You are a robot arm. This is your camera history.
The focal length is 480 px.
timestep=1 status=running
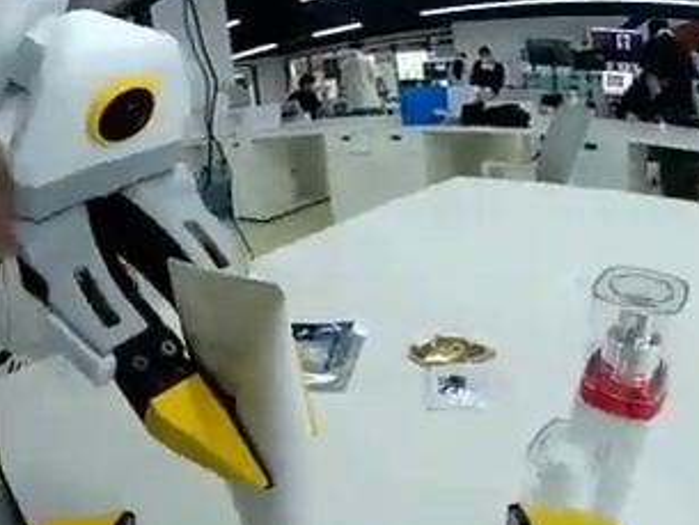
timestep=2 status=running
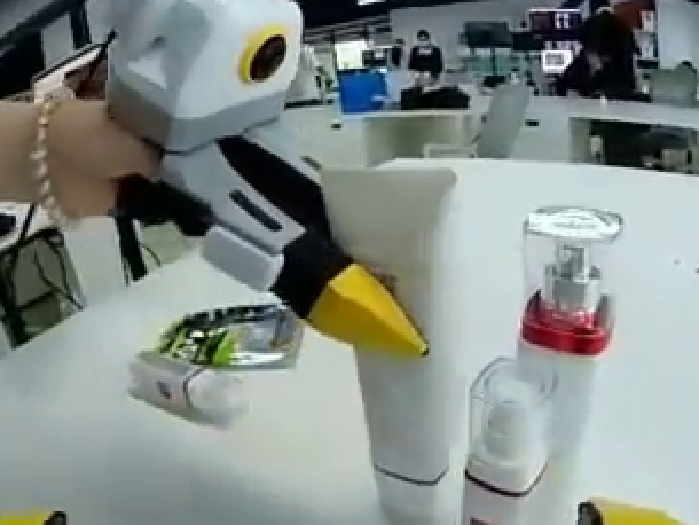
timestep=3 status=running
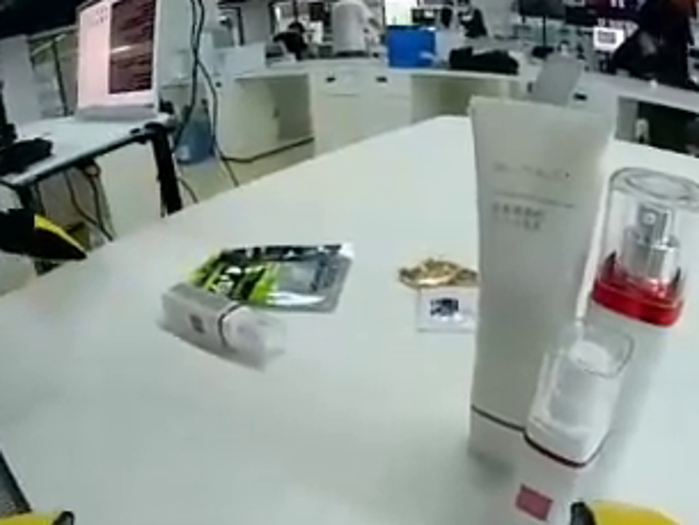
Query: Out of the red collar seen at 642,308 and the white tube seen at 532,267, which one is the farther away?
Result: The white tube.
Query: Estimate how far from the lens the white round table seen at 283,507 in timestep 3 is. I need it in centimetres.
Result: 23.1 cm.
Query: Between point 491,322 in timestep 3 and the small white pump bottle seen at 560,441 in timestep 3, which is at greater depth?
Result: Point 491,322 in timestep 3.
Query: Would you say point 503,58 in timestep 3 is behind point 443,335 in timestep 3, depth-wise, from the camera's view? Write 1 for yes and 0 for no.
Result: 1
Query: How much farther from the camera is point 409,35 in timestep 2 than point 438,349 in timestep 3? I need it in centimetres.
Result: 521.5 cm.
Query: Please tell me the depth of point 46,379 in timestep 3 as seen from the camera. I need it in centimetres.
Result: 34.0 cm.
